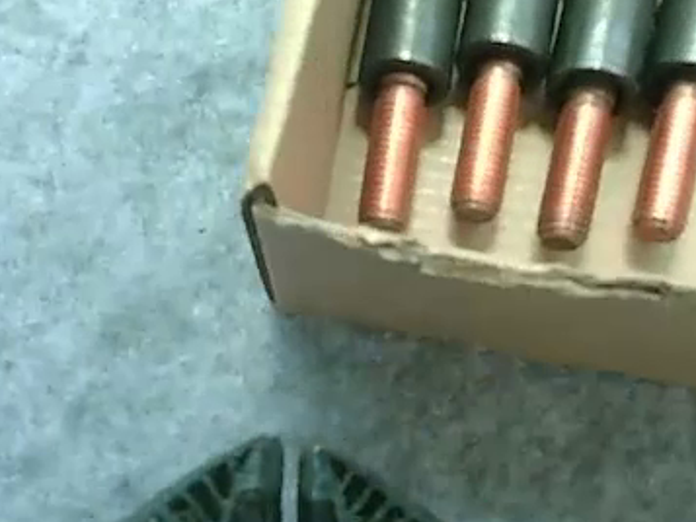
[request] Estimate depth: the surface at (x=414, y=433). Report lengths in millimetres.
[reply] 157 mm
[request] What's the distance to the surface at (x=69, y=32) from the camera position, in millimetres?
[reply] 187 mm
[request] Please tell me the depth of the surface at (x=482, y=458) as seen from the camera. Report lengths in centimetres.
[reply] 16 cm
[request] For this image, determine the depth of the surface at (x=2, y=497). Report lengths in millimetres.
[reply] 151 mm
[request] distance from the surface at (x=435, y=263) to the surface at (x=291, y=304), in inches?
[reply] 2 in
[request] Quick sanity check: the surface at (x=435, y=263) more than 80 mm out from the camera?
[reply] Yes
